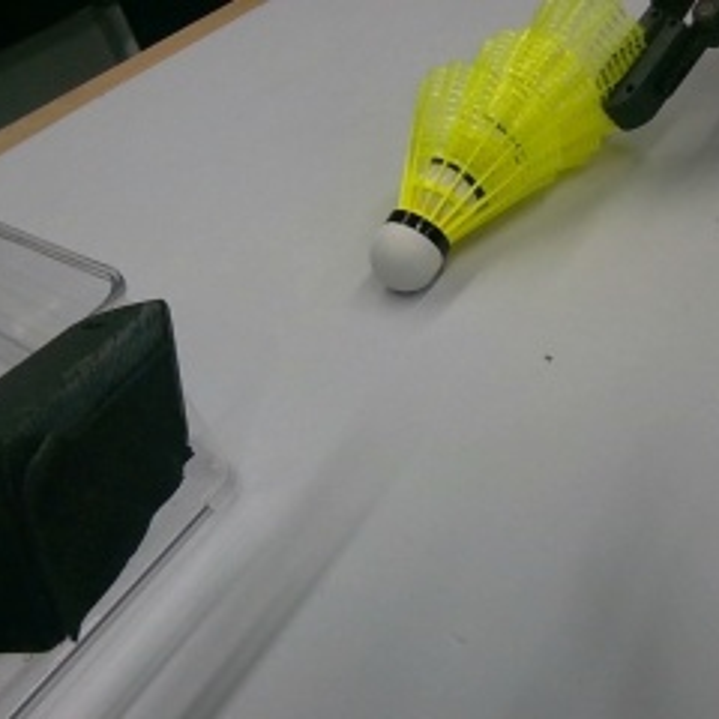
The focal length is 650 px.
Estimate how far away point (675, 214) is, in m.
0.26
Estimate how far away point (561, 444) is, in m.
0.19
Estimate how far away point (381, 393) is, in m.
0.22
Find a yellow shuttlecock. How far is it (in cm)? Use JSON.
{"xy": [510, 124], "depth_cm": 24.3}
